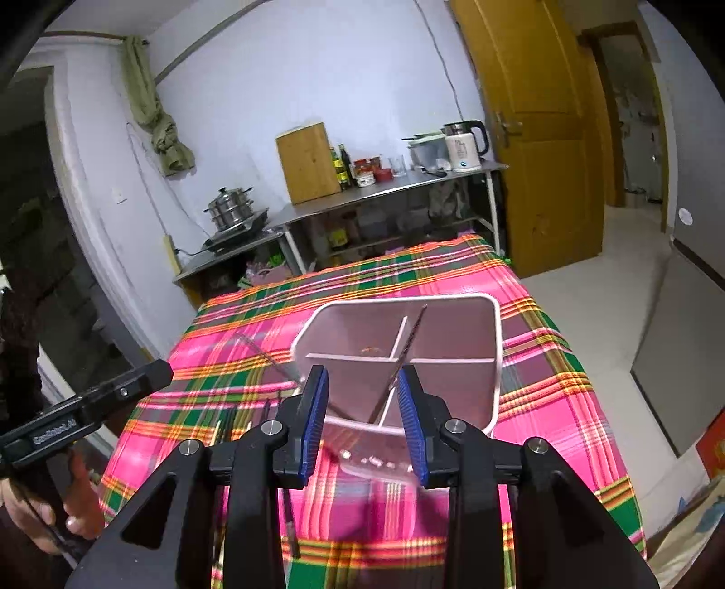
<question>Which one is farther, camera-wise: the counter near 543,362 or point 400,531?</question>
<answer>The counter near 543,362.</answer>
<question>Taking depth into account, what's the distance between point 324,471 and the counter near 543,362?</question>
<answer>10.3 in.</answer>
<question>Farther one, point 374,140 or point 324,471?</question>
<answer>Point 374,140.</answer>
<question>Any idea how far point 540,490 is from point 302,217?</question>
<answer>50.5 in.</answer>
<question>How far back from the lens is point 279,266?</question>
<answer>52.8 in.</answer>
<question>Which object lies further away from the lens, point 302,217 or point 529,363?</question>
<answer>Point 302,217.</answer>
<question>Give me the range from the camera to point 540,490.</question>
<answer>1.9 in.</answer>
